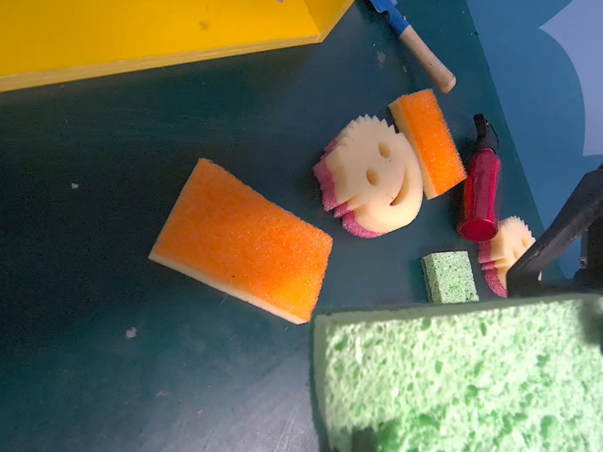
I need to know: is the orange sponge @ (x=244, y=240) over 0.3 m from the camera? No.
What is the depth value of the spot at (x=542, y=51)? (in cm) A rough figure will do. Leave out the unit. 54
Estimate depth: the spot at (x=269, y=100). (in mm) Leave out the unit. 302
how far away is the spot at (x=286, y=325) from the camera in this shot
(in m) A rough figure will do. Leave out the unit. 0.26
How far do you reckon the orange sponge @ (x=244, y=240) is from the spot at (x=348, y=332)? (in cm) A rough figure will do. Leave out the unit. 16
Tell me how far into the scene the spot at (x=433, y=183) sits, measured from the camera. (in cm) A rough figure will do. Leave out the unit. 38
